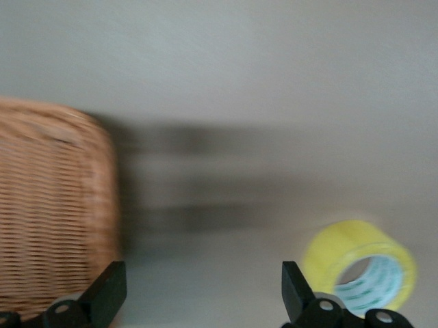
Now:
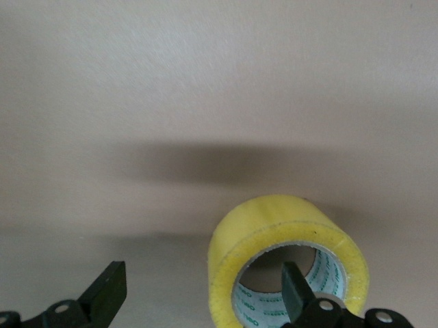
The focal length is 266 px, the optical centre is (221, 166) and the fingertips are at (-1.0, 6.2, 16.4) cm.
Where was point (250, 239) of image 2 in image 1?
[347, 255]
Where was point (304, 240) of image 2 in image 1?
[378, 253]
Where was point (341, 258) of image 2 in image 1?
[400, 262]
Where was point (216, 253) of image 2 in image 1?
[319, 264]
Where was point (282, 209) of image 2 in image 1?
[360, 233]
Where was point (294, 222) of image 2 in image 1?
[373, 243]
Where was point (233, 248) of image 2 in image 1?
[337, 261]
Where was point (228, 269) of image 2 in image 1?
[334, 275]
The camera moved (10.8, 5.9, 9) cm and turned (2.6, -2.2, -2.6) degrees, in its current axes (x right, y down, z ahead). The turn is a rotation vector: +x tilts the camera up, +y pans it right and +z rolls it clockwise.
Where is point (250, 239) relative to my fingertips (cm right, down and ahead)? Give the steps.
Same point in image 1: (347, 255)
Lens distortion: small
Corrected for the turn = (347, 255) rotated by (-2.6, 2.2, 2.6) degrees = (357, 277)
Disparity in x = 357 - 250 = 107 px
Pixels from centre = 357 - 221 = 136 px
Depth = (focal length * move right - pixels from centre * move ahead) / disparity = (266 * 10.8 - 136 * 9) / 107 = (2872.8 - 1224) / 107 = 1648.8 / 107 = 15.4 cm
Right of the camera = (x - centre x) * depth / focal length = (250 - 221) * 15.4 / 266 = 1.7 cm
Down from the camera = (y - centre y) * depth / focal length = (239 - 166) * 15.4 / 266 = 4.2 cm
Offset = (right, down, depth) - fingertips = (1.7, 4.2, 15.4) - (-1.0, 6.2, 16.4) = (2.7, -2.0, -1.0) cm
If I closed now, would that point be between the fingertips? no
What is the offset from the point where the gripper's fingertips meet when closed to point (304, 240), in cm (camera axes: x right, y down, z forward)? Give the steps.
Same point in image 1: (378, 253)
Lens distortion: small
Corrected for the turn = (378, 253) rotated by (-2.6, 2.2, 2.6) degrees = (390, 276)
Disparity in x = 390 - 304 = 86 px
Pixels from centre = 390 - 221 = 169 px
Depth = (focal length * move right - pixels from centre * move ahead) / disparity = (266 * 10.8 - 169 * 9) / 86 = (2872.8 - 1521) / 86 = 1351.8 / 86 = 15.7 cm
Right of the camera = (x - centre x) * depth / focal length = (304 - 221) * 15.7 / 266 = 4.9 cm
Down from the camera = (y - centre y) * depth / focal length = (240 - 166) * 15.7 / 266 = 4.4 cm
Offset = (right, down, depth) - fingertips = (4.9, 4.4, 15.7) - (-1.0, 6.2, 16.4) = (5.9, -1.8, -0.7) cm
If I closed now, would that point be between the fingertips? no
